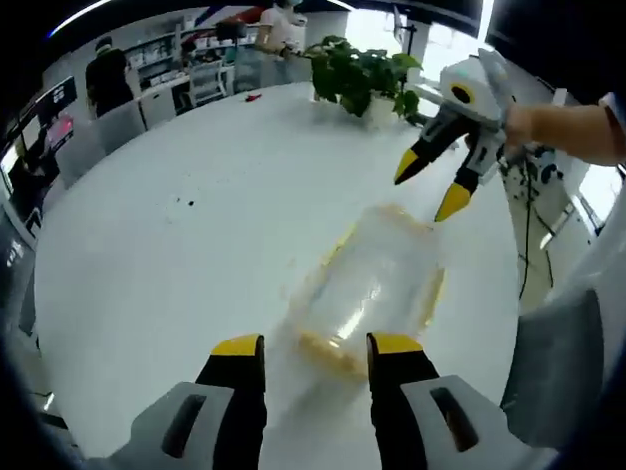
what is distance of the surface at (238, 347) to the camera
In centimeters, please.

8.7 centimeters or so.

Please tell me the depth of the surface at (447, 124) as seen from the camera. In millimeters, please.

Depth: 190 millimeters.

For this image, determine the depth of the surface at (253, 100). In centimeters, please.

That's 73.6 centimeters.

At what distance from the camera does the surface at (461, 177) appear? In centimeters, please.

The surface at (461, 177) sits about 17.5 centimeters away.

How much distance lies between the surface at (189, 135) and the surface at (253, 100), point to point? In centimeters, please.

Best guess: 36.5 centimeters.

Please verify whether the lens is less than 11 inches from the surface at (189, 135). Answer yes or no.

no

